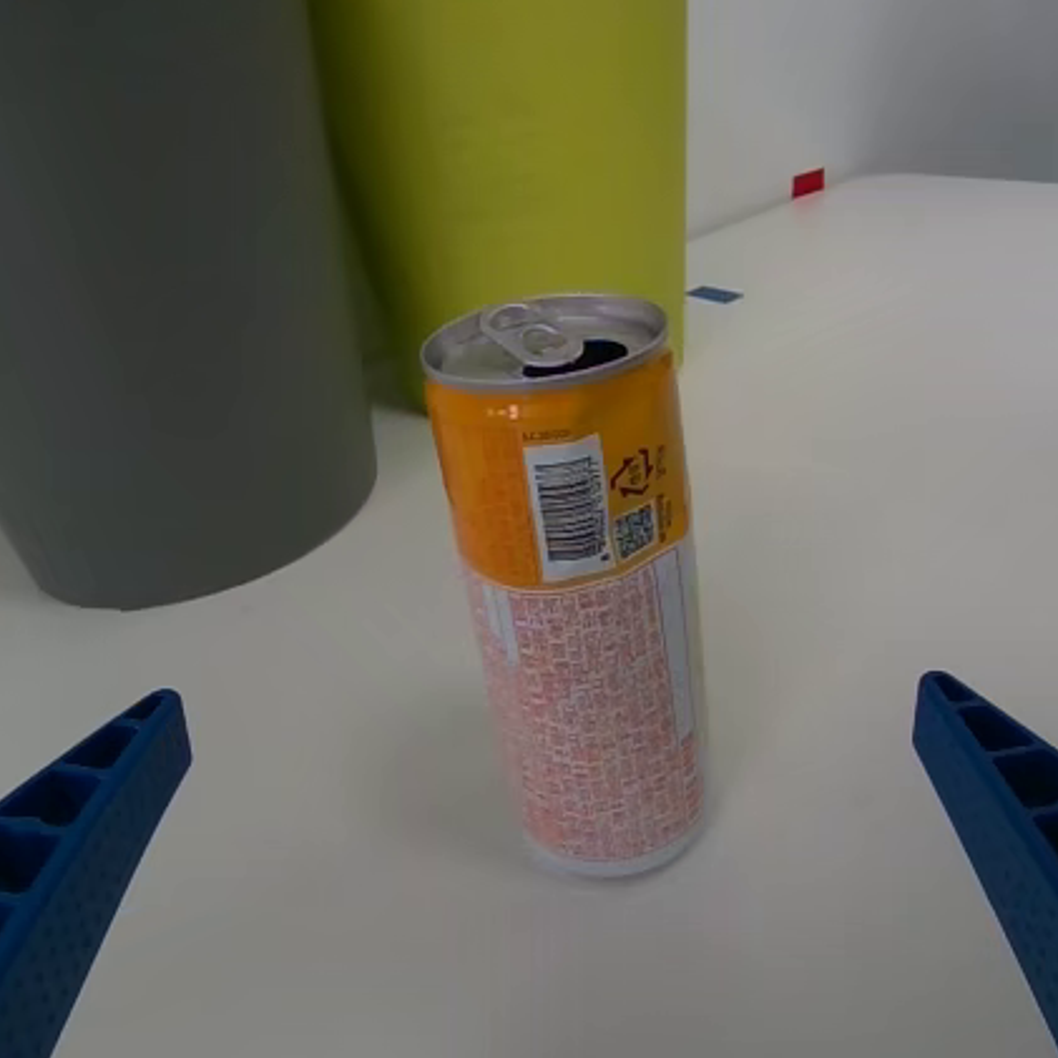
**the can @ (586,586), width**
That'd be about 1.9 inches.

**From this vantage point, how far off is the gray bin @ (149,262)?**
12.9 inches from the camera.

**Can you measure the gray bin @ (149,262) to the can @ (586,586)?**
That's roughly 8.3 inches.

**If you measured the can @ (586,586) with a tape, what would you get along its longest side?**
Somewhere around 5.4 inches.

